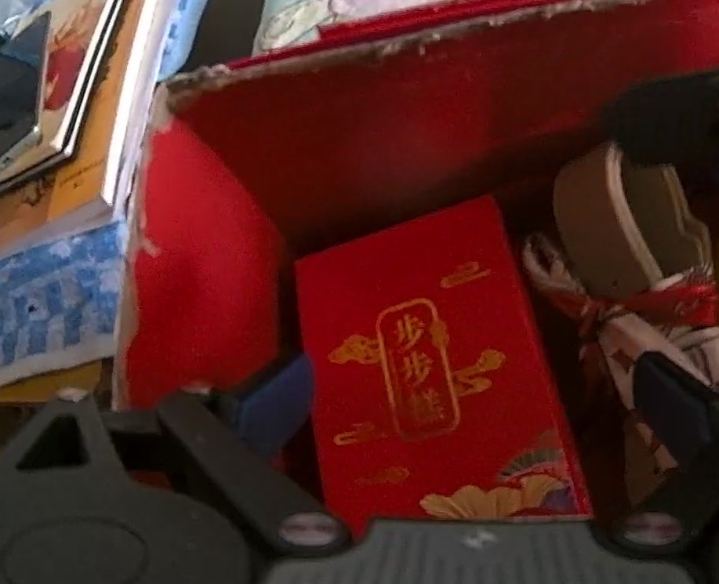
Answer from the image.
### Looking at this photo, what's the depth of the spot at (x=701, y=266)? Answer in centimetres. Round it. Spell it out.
Sixteen centimetres

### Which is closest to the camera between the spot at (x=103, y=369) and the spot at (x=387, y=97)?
The spot at (x=387, y=97)

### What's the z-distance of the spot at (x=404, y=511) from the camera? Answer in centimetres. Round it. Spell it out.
Eighteen centimetres

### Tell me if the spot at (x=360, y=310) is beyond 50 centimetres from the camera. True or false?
False

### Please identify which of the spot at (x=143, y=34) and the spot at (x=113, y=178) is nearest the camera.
The spot at (x=113, y=178)

